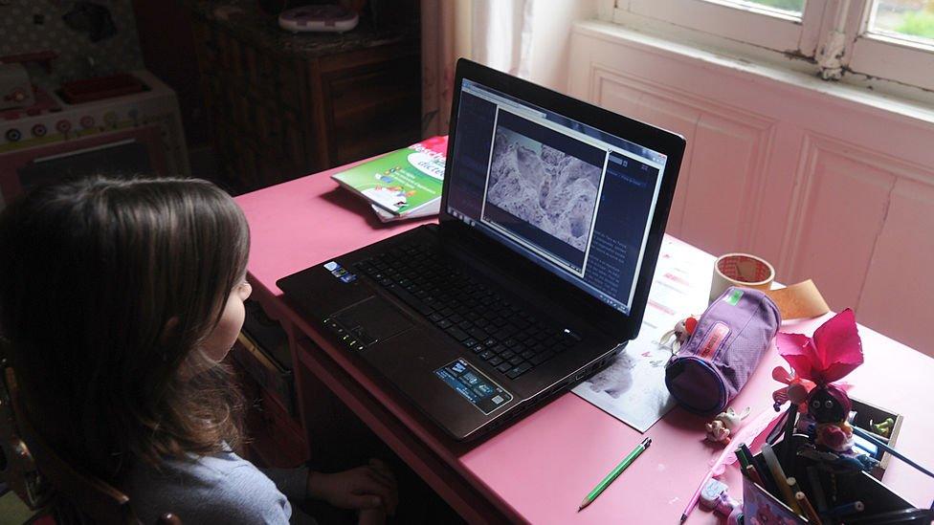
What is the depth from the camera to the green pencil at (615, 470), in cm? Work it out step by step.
Edge pixels: (577, 510), (651, 438)
Physical size parallel to the image plane ≈ 10.9 cm
Size in pixels = √((651 - 577)² + (510 - 438)²) = 103 px
Focal length ≈ 730 px
Depth = focal length · physical size / size in pixels = 730 · 10.9 / 103 = 77.3 cm
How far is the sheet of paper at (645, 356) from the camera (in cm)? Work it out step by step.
Edge pixels: (709, 253), (610, 415)
Physical size parallel to the image plane ≈ 25.4 cm
Size in pixels = √((709 - 610)² + (415 - 253)²) = 190 px
Depth = focal length · physical size / size in pixels = 730 · 25.4 / 190 = 97.6 cm
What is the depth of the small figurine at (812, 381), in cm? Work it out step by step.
Edge pixels: (846, 308), (832, 452)
Physical size parallel to the image plane ≈ 13.7 cm
Size in pixels = √((846 - 832)² + (452 - 308)²) = 145 px
Depth = focal length · physical size / size in pixels = 730 · 13.7 / 145 = 69.0 cm
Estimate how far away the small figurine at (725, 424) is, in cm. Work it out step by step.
Edge pixels: (746, 407), (717, 444)
Physical size parallel to the image plane ≈ 5.3 cm
Size in pixels = √((746 - 717)² + (444 - 407)²) = 47 px
Depth = focal length · physical size / size in pixels = 730 · 5.3 / 47 = 82.3 cm
